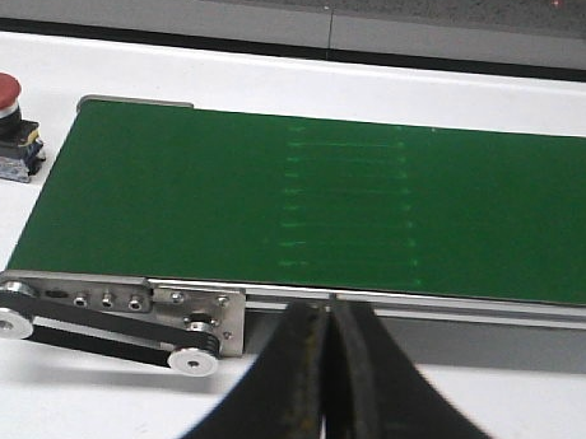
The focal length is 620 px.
camera range to the surface at 249,211: 38.0 cm
viewer distance to the surface at 94,373: 38.4 cm
the surface at 163,127 depth (from camera): 42.7 cm
